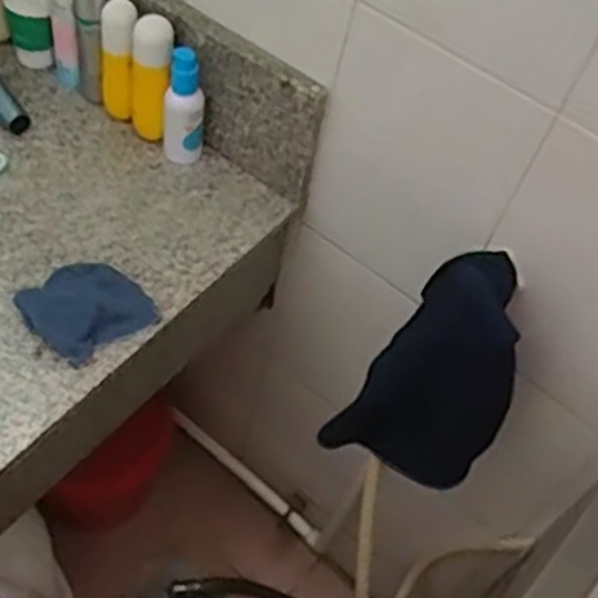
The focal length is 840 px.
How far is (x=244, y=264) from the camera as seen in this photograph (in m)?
0.92

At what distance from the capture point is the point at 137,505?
1591 millimetres

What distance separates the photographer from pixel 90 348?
80.2 centimetres

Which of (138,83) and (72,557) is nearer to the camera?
(138,83)

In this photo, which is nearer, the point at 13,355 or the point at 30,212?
the point at 13,355

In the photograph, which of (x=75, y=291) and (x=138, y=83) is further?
(x=138, y=83)

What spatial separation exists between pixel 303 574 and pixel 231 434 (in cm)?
28.3

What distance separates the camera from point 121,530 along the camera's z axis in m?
1.60

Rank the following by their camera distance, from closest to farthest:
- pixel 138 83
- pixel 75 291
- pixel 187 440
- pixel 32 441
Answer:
pixel 32 441 → pixel 75 291 → pixel 138 83 → pixel 187 440

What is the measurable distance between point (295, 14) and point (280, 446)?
903 mm

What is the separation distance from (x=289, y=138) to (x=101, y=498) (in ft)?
3.09

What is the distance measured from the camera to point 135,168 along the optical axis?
965 mm

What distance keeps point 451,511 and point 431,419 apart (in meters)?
0.40

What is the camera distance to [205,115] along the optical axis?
0.95m

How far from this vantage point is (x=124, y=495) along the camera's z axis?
5.180 feet

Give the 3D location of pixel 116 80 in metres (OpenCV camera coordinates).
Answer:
(-0.210, -0.252, 0.954)

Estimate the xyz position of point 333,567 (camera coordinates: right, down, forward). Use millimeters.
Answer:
(56, 462, 1469)

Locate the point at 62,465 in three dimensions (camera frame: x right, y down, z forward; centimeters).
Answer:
(-24.6, 17.4, 85.4)

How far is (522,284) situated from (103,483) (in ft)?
3.24

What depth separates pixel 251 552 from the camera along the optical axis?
5.286ft

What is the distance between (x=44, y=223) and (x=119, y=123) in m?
0.17

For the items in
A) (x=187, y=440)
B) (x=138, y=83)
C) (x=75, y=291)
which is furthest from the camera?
(x=187, y=440)

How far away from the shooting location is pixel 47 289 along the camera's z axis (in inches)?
32.58
